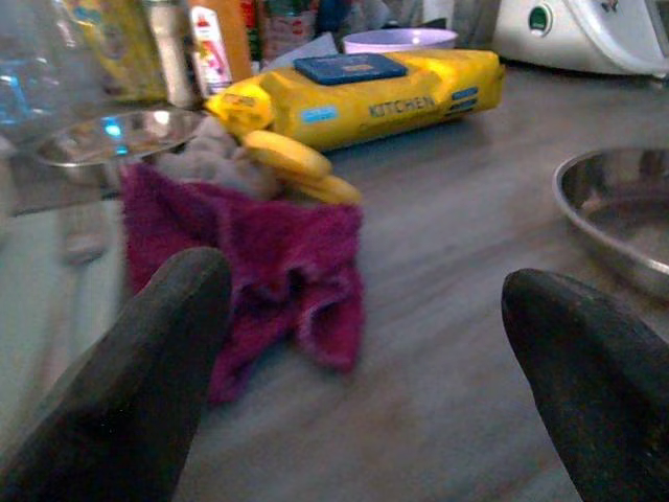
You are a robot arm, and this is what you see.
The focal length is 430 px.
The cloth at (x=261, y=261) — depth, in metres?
0.188 m, roughly.

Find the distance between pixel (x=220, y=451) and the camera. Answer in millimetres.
Maybe 143 mm.

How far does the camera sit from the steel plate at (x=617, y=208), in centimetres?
Its depth is about 23.4 cm.

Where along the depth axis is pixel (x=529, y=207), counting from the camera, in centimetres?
Approximately 25.5 cm.

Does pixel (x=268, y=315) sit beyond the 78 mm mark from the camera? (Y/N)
Y

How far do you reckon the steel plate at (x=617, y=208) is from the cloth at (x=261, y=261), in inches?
Roughly 7.8 in in a straight line.

